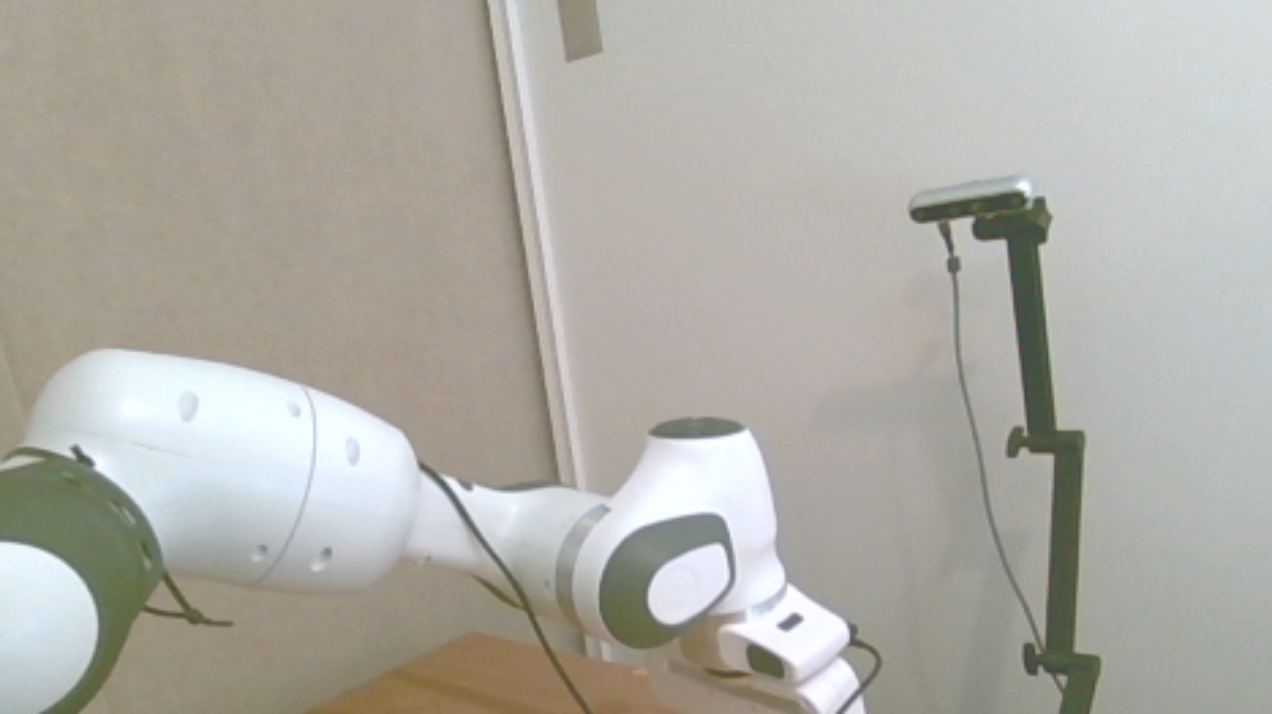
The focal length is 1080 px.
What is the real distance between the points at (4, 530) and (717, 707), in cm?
54.9
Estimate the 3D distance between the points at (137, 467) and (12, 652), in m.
0.109
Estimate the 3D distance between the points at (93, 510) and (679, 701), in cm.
52.9
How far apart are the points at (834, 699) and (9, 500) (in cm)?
52.0
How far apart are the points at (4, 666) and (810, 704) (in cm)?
50.0
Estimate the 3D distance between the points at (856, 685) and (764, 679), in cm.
6.5
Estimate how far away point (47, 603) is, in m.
0.397
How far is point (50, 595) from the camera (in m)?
0.398
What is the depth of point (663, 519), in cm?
68.9
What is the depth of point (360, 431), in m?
0.540
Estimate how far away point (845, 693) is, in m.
0.746
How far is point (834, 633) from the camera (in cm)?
74.9
